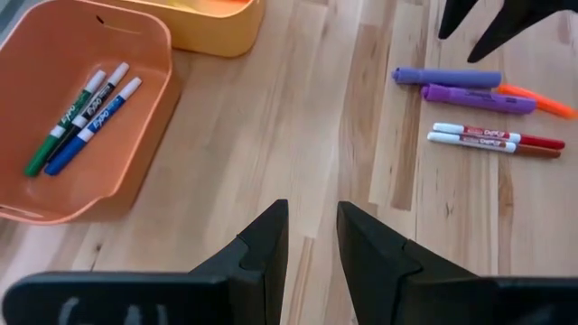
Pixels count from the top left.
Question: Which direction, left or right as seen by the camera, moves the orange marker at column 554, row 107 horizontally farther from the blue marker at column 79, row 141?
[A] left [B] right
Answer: B

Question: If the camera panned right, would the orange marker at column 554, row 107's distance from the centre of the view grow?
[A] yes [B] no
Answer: B

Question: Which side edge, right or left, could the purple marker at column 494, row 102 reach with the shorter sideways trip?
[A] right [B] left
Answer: A

